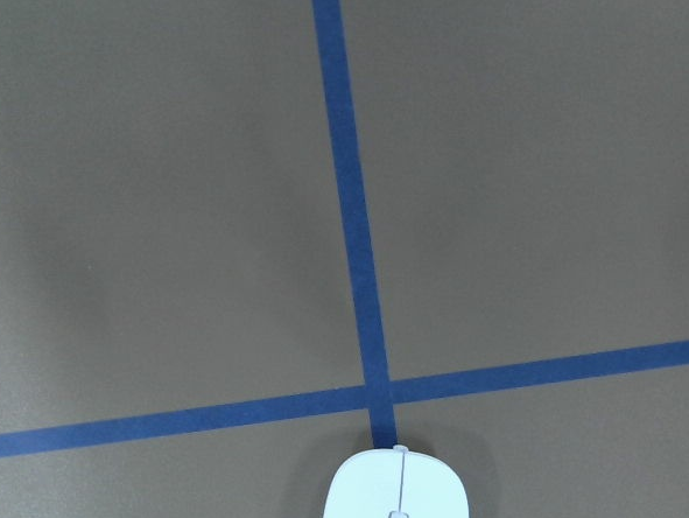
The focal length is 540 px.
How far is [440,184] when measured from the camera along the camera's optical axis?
20.7 cm

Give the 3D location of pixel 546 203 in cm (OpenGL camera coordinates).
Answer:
(7.8, 2.1, -20.7)

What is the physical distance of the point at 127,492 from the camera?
224 mm

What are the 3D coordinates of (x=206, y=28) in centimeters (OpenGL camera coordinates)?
(-5.0, 8.4, -20.0)

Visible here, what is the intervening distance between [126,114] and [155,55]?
0.03 m

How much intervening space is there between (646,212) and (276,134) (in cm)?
14.5

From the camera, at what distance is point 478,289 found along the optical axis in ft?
0.70

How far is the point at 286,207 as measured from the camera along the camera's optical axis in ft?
0.69

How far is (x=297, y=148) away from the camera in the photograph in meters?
0.20

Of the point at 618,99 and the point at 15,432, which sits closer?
the point at 618,99

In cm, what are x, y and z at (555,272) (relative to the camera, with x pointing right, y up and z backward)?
(8.3, -0.5, -21.1)

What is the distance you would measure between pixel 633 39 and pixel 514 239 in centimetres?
8.5

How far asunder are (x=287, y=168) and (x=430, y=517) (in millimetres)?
141

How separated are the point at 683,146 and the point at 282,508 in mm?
214

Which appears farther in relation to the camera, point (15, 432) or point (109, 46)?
point (15, 432)

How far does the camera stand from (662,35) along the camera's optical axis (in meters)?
0.20

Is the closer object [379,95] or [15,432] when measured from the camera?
[379,95]

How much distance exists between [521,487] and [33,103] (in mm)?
244

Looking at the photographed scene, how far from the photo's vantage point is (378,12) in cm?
19.8

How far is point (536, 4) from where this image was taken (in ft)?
0.64

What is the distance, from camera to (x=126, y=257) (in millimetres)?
213
